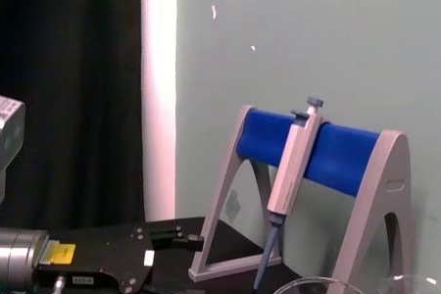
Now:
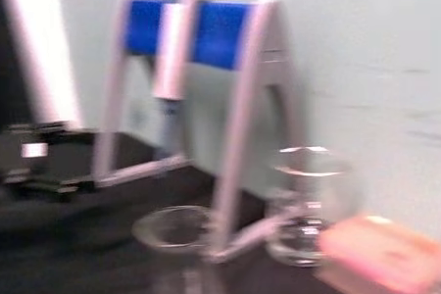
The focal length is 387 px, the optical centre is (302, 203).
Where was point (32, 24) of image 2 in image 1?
[157, 118]
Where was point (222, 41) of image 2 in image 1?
[342, 165]
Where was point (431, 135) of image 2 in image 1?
out of view
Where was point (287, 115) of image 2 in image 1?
[400, 242]
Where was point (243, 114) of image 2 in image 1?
[358, 242]
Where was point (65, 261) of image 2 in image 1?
out of view
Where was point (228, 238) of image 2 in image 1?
out of view
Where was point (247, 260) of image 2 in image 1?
out of view
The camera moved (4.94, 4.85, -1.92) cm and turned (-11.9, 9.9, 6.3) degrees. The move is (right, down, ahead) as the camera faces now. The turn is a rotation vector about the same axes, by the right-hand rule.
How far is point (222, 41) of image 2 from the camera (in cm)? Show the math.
Match in image 1: (342, 165)
Lens distortion: small
Corrected for the turn = (342, 165) rotated by (11.9, -9.9, -6.3) degrees = (266, 80)
Parallax in x = 266 − 222 = 44 px
Pixels from centre = 266 − 302 = -36 px
Depth = (focal length × move right − pixels from centre × move ahead) ÷ parallax = (387 × 4.94 − (-36) × (-1.92)) ÷ 44 = (1911.78 − 69.12) ÷ 44 = 1842.66 ÷ 44 = 41.9 cm
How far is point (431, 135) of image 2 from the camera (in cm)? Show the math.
Match in image 1: out of view, so can't triangulate
Depth by eye ≈ 39.8 cm
